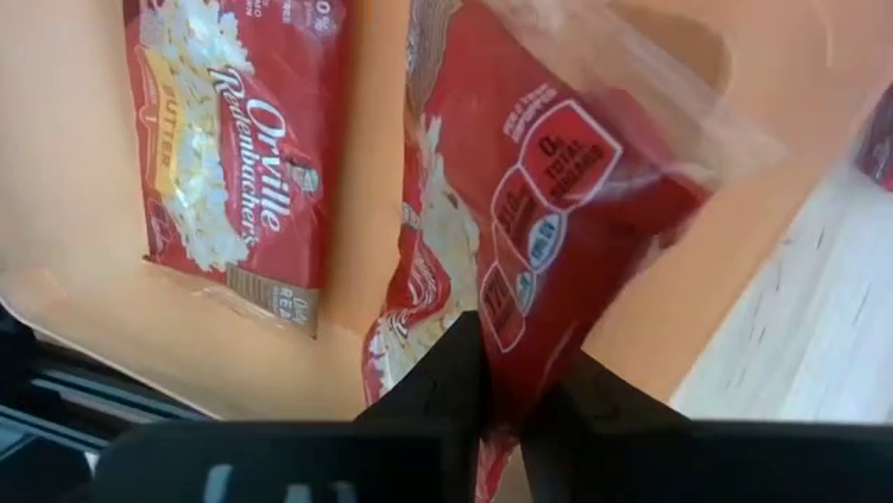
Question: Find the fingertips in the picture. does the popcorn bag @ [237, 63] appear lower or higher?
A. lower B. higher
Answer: B

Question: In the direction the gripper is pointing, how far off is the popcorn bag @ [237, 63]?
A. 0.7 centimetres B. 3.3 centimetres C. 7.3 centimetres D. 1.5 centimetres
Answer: C

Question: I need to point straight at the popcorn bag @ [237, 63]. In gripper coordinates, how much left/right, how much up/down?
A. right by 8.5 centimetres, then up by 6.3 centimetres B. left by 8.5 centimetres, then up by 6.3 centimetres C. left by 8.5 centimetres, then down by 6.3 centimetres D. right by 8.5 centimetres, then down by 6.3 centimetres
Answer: B

